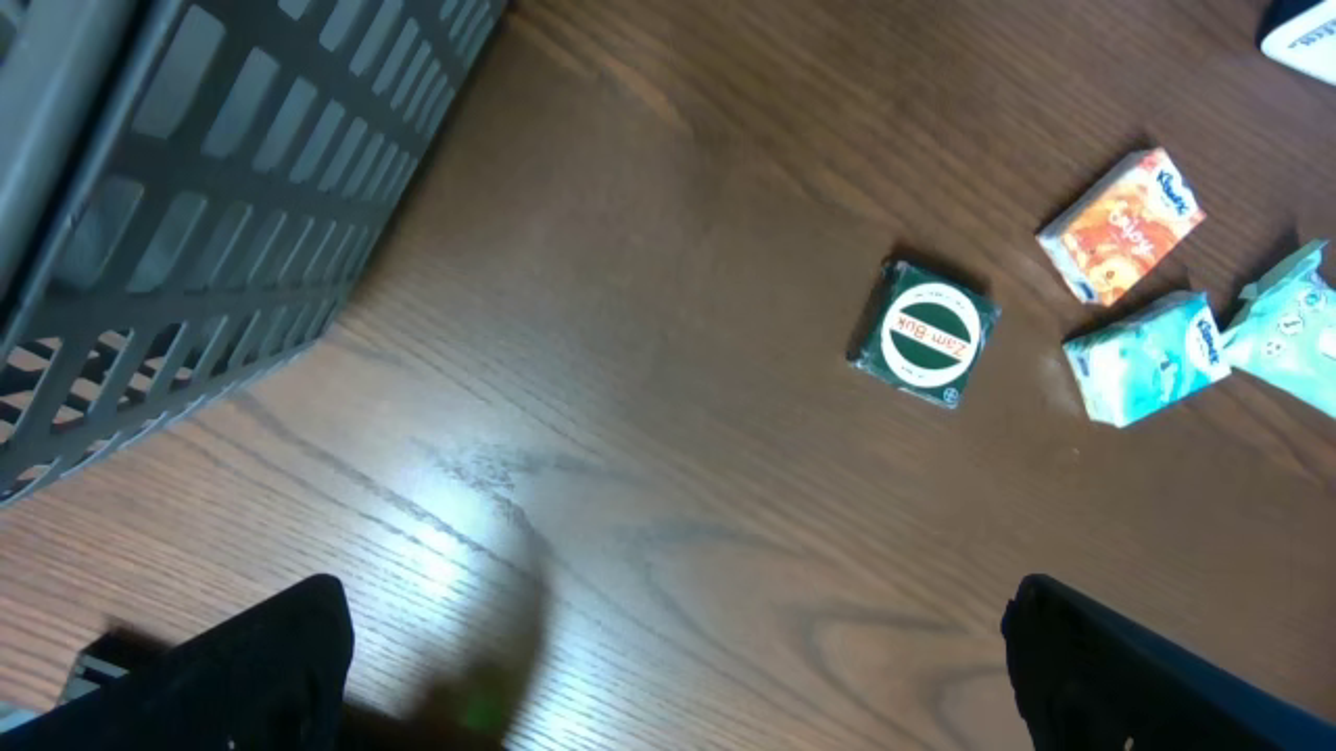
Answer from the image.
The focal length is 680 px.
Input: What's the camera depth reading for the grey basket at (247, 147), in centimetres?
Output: Roughly 17.2 cm.
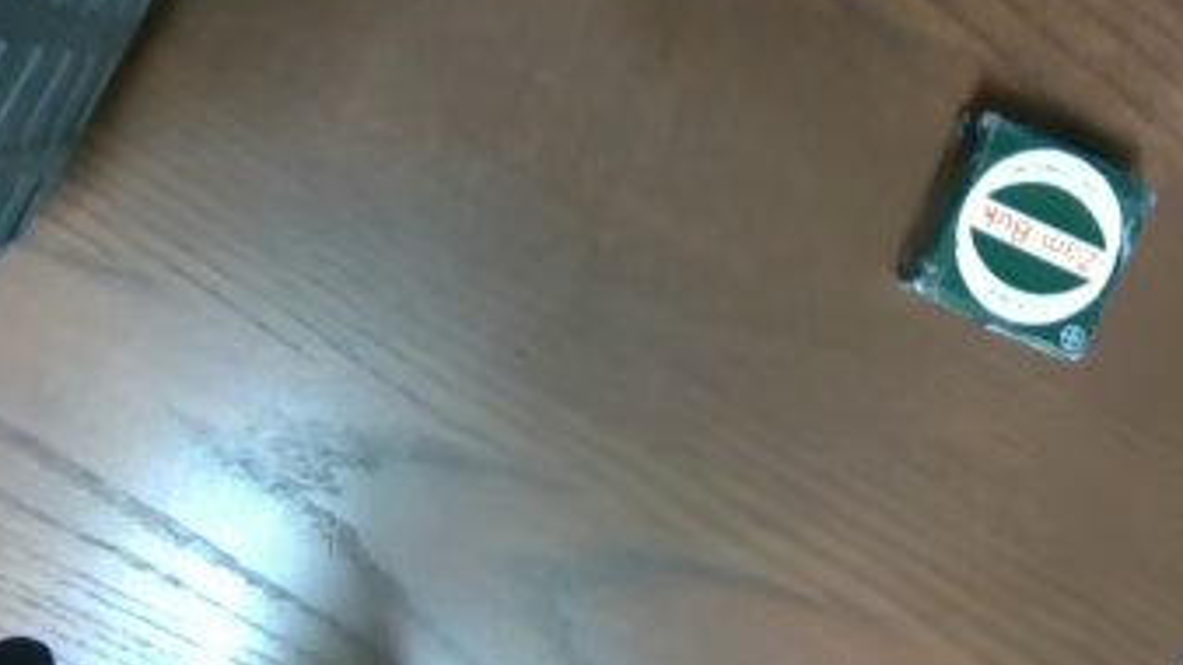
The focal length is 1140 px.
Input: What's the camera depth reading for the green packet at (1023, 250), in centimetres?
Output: Roughly 36.2 cm.
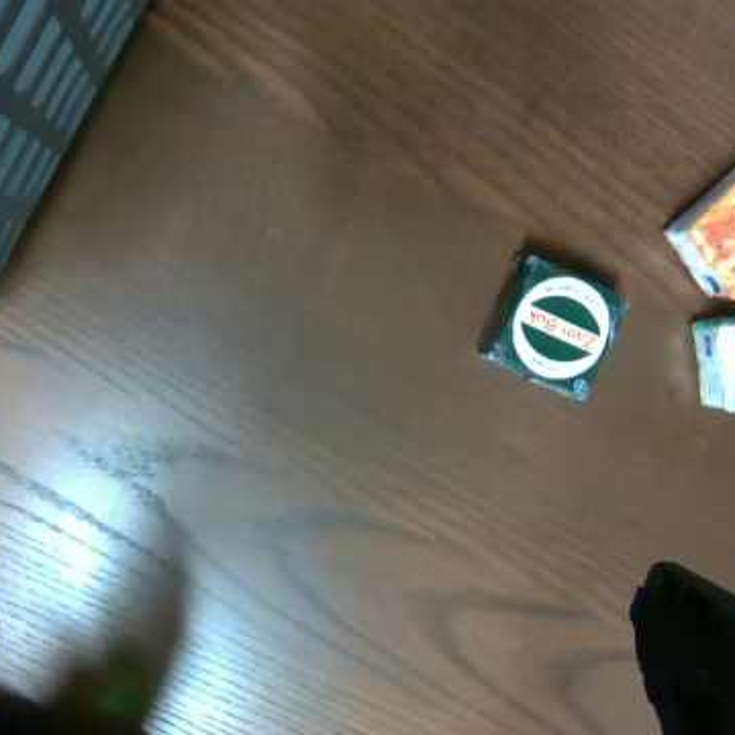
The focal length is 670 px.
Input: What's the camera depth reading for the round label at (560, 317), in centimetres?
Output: Roughly 36.2 cm.
